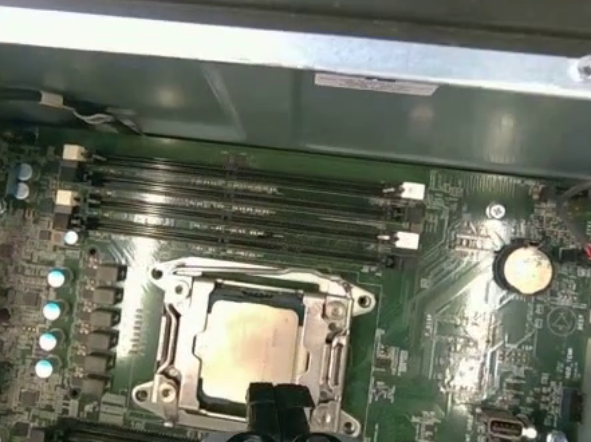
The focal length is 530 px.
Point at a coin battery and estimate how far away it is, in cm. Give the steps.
Pixel: (523, 267)
Edges: (516, 294), (531, 242)
Apparent size = √((531 - 516)² + (294 - 242)²) = 54 px
True size ≈ 2.3 cm
Distance = focal length × true size / apparent size = 530 × 2.3 / 54 = 22.6 cm
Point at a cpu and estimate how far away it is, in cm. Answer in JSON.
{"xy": [248, 339], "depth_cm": 23.5}
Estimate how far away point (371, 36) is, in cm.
9.3
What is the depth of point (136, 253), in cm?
24.9
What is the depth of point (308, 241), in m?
0.241
